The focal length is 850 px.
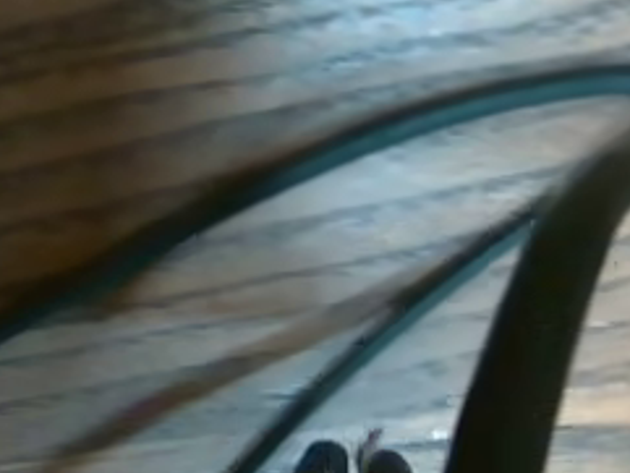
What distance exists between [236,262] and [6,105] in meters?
0.035

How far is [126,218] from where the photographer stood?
0.111m

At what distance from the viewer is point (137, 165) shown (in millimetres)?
109

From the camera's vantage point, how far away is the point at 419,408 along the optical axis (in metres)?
0.125

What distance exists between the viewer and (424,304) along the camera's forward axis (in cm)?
12.0

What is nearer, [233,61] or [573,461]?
[233,61]

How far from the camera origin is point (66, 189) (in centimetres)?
10.8

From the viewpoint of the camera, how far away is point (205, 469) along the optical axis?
0.122 meters

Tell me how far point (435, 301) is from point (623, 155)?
0.034 m

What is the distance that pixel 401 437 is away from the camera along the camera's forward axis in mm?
125

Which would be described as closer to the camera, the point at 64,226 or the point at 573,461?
the point at 64,226

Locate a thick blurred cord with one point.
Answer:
[534, 346]

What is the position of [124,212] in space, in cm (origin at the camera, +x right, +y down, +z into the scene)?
(-2.4, -0.3, 11.0)

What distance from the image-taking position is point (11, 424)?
0.381 ft

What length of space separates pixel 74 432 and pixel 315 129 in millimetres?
52

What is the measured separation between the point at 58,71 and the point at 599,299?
0.267 ft

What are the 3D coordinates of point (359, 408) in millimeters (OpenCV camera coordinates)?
(7, 25, 123)
